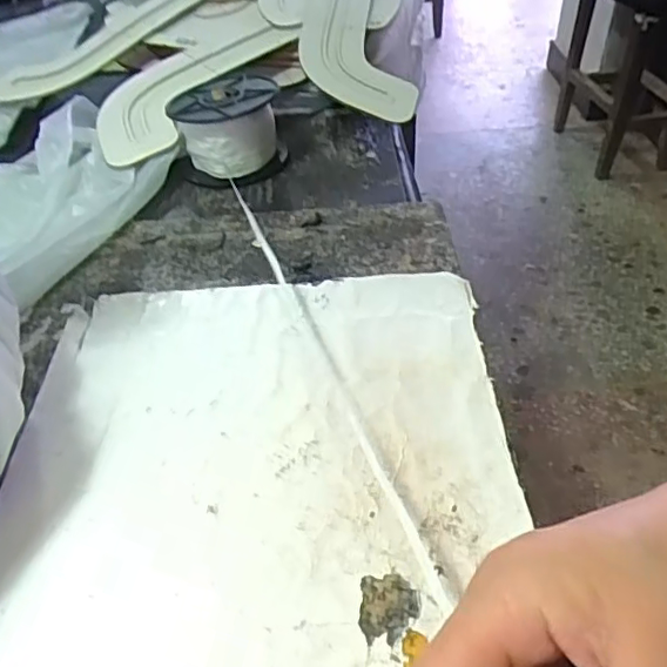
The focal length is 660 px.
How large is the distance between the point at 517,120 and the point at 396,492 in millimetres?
2221

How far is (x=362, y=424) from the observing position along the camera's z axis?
13.69 inches

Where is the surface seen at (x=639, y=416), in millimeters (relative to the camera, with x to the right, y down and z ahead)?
(594, 161, 1284)

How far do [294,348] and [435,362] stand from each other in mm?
83

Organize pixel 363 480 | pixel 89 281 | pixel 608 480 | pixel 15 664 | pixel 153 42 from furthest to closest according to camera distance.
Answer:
pixel 608 480 → pixel 153 42 → pixel 89 281 → pixel 363 480 → pixel 15 664

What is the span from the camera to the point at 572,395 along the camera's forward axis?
1.33 m

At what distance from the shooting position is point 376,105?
0.59 meters

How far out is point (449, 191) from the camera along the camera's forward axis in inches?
77.29

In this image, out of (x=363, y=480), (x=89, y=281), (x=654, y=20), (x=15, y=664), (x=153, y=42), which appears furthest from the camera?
(x=654, y=20)

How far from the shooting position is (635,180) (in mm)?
1919

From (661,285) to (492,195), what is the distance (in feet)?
1.85

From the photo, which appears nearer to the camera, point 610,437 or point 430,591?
point 430,591

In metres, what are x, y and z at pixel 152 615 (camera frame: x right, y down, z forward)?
(-0.076, 0.119, 0.279)

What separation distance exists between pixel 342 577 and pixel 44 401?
201 millimetres

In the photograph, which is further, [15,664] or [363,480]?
[363,480]

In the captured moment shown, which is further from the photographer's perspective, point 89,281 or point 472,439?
point 89,281

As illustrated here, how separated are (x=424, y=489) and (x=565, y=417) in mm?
1058

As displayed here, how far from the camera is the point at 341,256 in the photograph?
0.46 meters

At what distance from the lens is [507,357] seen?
1.41m

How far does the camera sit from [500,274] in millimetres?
1627

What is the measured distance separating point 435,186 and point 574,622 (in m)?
1.88

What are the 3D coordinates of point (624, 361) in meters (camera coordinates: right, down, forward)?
(0.613, 0.058, 1.395)

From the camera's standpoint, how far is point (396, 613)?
0.901 ft
